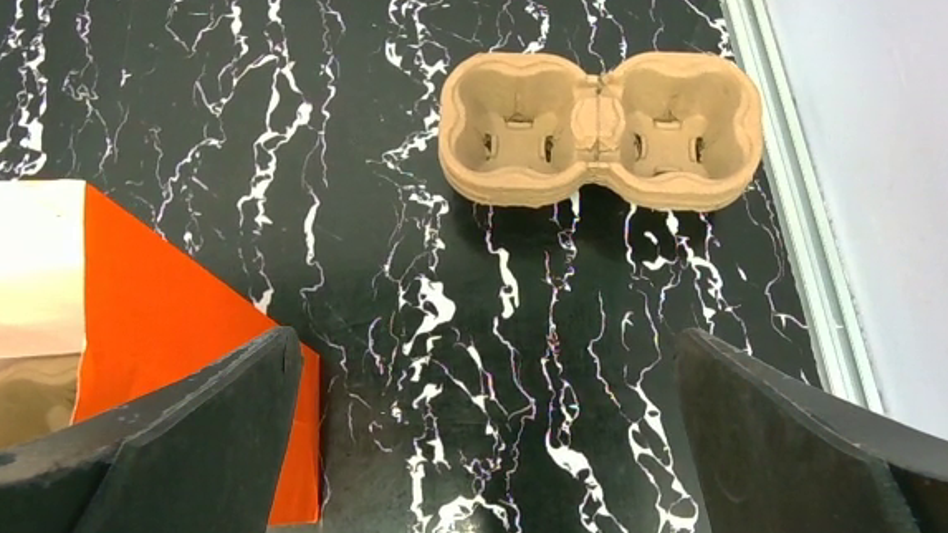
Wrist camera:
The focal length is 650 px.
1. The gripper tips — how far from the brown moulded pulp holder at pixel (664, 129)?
That's about 14.5 inches.
